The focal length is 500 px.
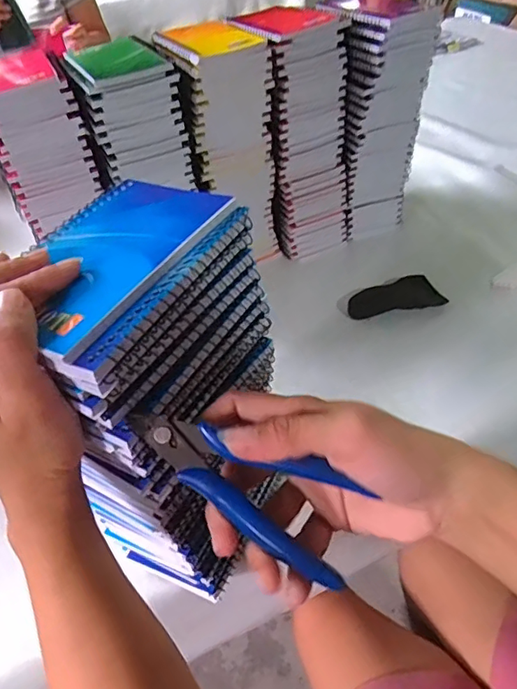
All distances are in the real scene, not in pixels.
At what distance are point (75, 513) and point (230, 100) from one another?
0.45 metres

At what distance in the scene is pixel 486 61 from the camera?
115.7 centimetres

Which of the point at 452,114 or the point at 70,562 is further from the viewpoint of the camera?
the point at 452,114

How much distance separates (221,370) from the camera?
0.955ft

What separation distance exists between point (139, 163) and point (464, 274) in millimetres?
418

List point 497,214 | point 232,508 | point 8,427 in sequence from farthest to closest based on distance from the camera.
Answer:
point 497,214, point 232,508, point 8,427

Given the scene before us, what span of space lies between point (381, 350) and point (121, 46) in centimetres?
44.6

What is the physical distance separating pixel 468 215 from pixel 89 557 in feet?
2.24

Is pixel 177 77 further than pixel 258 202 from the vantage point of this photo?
No

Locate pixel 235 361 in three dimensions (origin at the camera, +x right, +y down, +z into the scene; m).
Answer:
(-0.014, 0.010, 0.303)

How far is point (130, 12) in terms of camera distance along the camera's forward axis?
2.11m

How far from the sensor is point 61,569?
0.747 feet

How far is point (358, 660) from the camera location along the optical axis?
1.707 feet

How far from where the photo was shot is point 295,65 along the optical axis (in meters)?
0.55

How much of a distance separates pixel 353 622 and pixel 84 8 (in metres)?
1.41

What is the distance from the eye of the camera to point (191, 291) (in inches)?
9.62

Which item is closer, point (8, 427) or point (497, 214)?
point (8, 427)

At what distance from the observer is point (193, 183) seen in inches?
22.42

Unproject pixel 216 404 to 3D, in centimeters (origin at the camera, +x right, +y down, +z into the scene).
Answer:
(-2.1, 3.0, 25.1)

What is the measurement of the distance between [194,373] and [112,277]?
0.212ft

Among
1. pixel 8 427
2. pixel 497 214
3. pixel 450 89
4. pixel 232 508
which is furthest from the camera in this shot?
pixel 450 89

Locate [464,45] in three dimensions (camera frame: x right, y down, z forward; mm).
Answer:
(491, -711, 1200)

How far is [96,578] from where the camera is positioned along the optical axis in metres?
0.23
